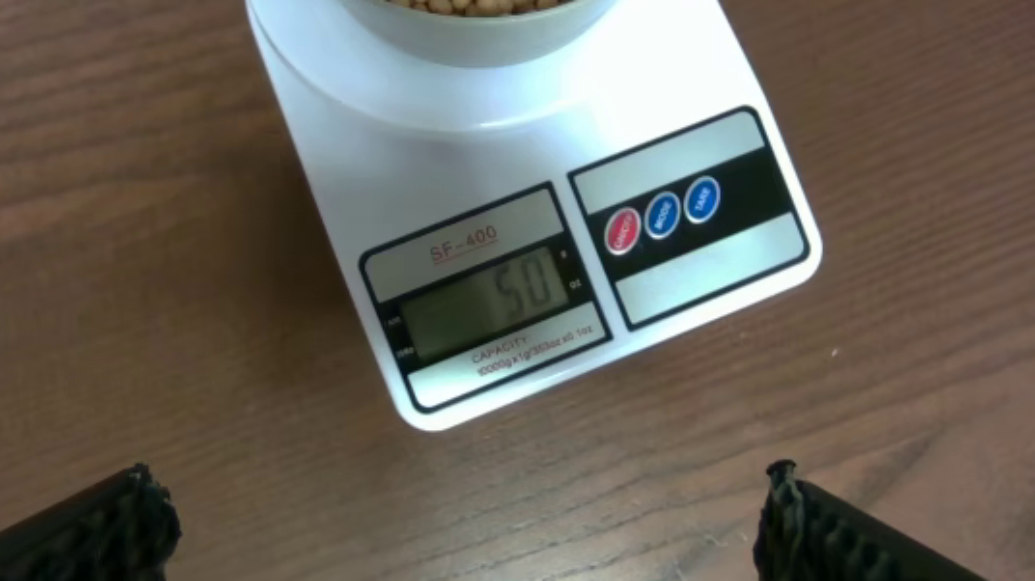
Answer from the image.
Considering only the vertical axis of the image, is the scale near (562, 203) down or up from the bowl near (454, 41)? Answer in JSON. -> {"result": "down"}
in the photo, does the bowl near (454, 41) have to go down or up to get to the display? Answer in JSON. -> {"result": "down"}
